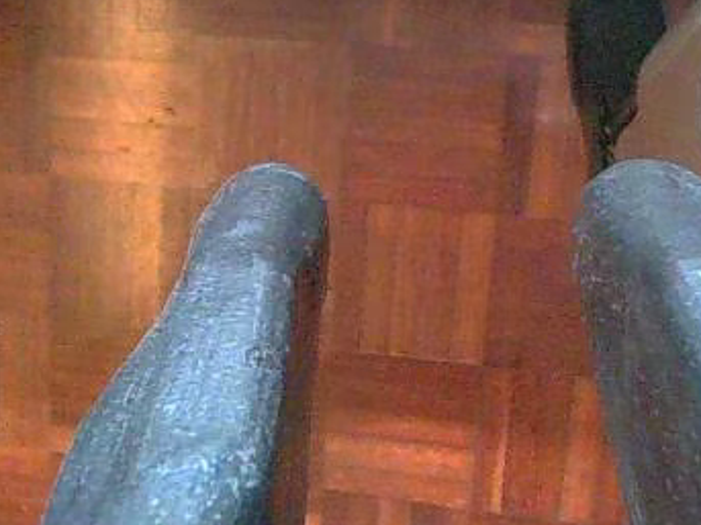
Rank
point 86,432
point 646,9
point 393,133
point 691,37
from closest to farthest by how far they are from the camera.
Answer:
point 86,432
point 691,37
point 646,9
point 393,133

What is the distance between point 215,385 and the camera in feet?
0.208

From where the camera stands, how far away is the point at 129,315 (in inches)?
31.01

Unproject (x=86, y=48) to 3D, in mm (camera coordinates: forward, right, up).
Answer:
(728, -234, 191)

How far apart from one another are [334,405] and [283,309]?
0.710 metres

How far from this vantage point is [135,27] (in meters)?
0.714

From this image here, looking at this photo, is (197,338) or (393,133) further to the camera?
(393,133)

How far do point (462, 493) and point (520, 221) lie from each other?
25.6 cm

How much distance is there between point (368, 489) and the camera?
786 mm

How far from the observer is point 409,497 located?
30.72 inches

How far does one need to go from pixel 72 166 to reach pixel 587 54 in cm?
46.4

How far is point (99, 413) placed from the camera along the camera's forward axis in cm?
6.5

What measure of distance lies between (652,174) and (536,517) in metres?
0.723

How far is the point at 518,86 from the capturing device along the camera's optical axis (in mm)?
666

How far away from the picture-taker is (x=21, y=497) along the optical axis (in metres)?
0.864

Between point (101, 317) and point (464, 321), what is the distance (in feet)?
1.111

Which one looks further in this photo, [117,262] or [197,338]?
[117,262]

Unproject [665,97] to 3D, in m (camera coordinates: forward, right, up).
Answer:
(0.372, 0.146, 0.077)

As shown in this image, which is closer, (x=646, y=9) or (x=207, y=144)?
(x=646, y=9)

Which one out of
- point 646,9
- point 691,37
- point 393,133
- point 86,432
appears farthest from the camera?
point 393,133

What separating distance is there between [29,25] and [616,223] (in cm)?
74.8

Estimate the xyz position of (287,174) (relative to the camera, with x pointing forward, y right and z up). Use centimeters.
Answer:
(9.7, -0.7, 1.1)

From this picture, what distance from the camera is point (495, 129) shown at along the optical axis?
2.226 ft
